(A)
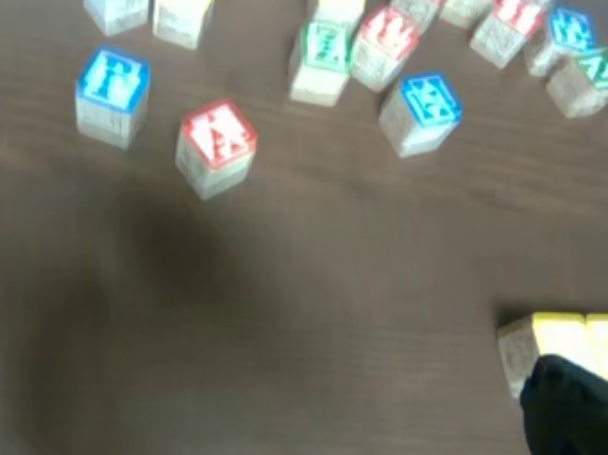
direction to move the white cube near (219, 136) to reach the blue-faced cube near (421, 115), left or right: right
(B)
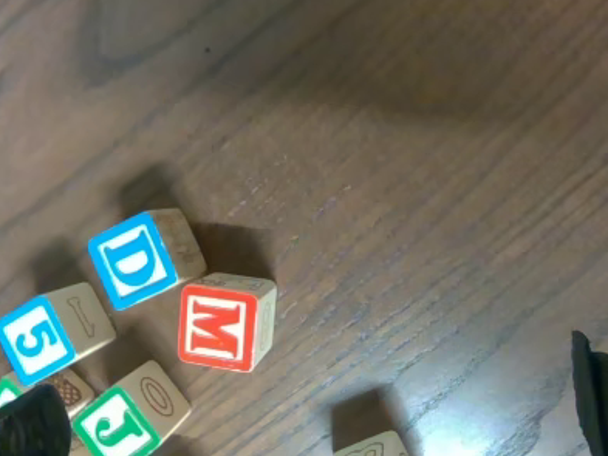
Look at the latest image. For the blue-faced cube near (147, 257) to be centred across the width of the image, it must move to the right.
